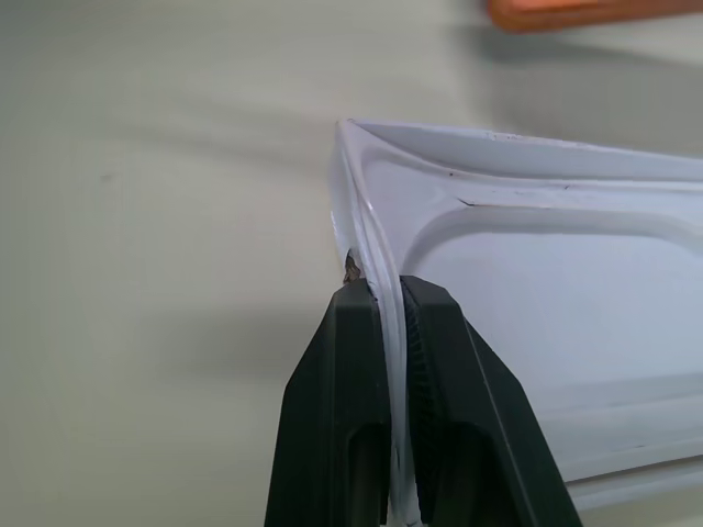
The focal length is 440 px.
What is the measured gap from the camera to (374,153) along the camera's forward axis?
0.114 m

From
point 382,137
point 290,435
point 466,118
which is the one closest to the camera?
point 290,435

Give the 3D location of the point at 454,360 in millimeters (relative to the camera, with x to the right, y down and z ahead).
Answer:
(16, 15, 65)

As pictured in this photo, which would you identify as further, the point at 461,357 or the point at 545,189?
the point at 545,189

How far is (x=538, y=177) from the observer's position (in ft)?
0.427

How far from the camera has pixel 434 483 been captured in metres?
0.062

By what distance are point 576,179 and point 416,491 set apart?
0.359 ft

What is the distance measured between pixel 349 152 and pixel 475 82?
9.4 centimetres

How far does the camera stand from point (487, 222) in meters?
0.122

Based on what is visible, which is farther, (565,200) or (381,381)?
(565,200)

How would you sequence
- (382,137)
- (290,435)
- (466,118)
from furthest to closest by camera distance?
(466,118)
(382,137)
(290,435)

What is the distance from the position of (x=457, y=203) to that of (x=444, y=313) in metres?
0.055

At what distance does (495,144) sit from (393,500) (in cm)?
9.3

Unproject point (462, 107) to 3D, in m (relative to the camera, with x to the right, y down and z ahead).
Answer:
(0.043, -0.058, 0.160)

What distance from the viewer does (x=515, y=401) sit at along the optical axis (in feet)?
0.205

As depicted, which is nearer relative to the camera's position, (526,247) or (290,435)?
(290,435)

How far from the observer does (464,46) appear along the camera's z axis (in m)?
0.191

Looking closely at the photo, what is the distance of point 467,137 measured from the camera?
0.117 metres

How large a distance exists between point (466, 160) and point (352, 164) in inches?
1.35

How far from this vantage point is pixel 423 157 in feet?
0.388

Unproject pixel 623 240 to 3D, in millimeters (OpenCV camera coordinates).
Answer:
(87, -7, 136)

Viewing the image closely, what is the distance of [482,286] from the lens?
11.7 cm

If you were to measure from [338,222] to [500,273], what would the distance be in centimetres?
4.7
